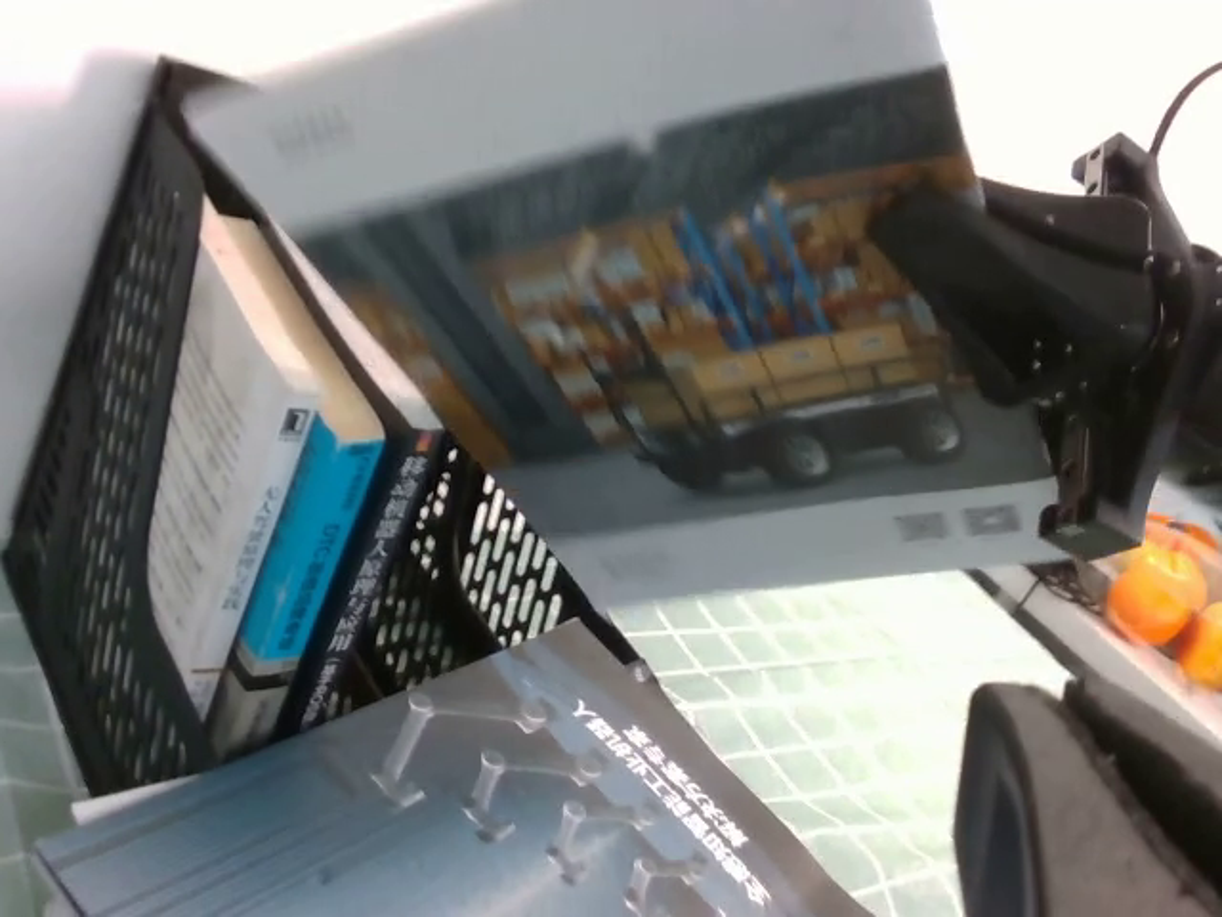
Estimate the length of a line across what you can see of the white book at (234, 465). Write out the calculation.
Physical span ≈ 16.2 cm
Endpoints: (194, 704), (265, 290)
Span in the image = √((265 - 194)² + (704 - 290)²) = 420 px
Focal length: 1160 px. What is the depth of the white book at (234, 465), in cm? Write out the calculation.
Depth = focal length × physical span / span in the image = 1160 × 16.2 / 420 = 44.7 cm
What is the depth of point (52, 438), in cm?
60.1
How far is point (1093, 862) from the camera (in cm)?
7.9
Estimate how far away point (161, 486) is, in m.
0.484
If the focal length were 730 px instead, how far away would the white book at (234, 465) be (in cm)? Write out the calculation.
Depth = focal length × physical span / span in the image = 730 × 16.2 / 420 = 28.2 cm
